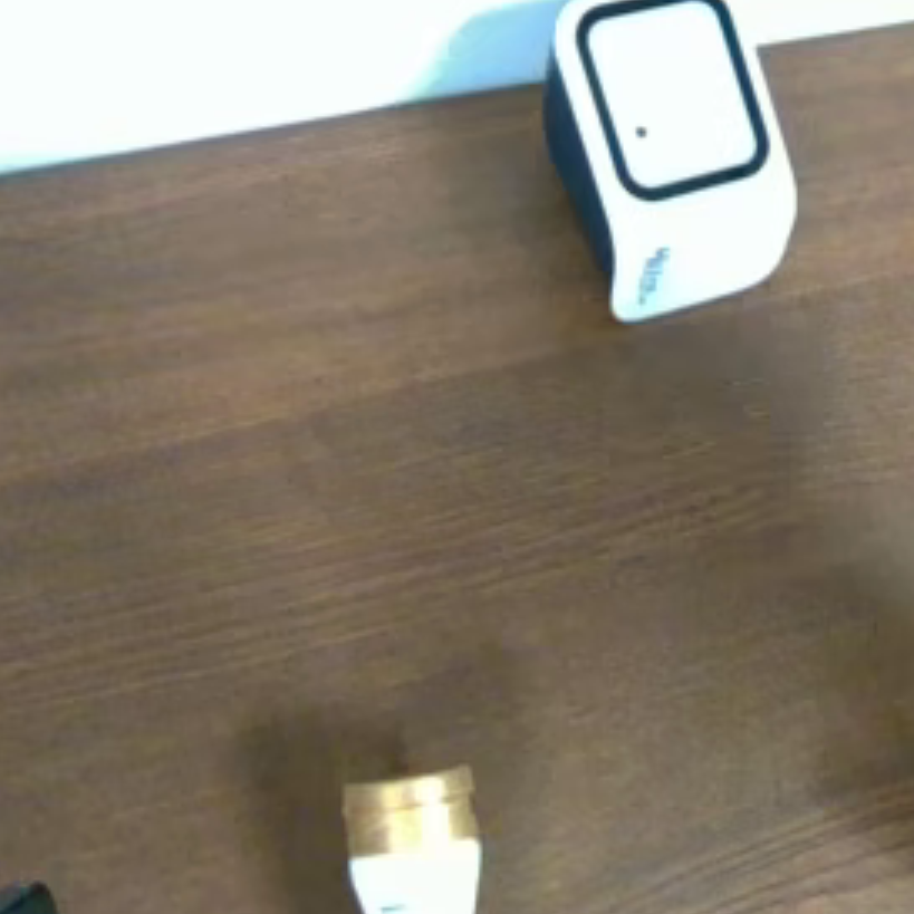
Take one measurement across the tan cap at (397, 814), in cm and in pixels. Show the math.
Actual size ≈ 4.5 cm
Opposite edges: (345, 823), (471, 803)
Apparent size = √((471 − 345)² + (823 − 803)²) = 128 px
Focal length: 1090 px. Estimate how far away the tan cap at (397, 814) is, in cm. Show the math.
Depth = focal length × actual size ÷ apparent size = 1090 × 4.5 ÷ 128 = 38.3 cm
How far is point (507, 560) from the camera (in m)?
0.477
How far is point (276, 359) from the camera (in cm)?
48.7
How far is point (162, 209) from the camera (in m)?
0.500
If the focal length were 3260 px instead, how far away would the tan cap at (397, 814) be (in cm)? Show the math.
Depth = focal length × actual size ÷ apparent size = 3260 × 4.5 ÷ 128 = 114.6 cm
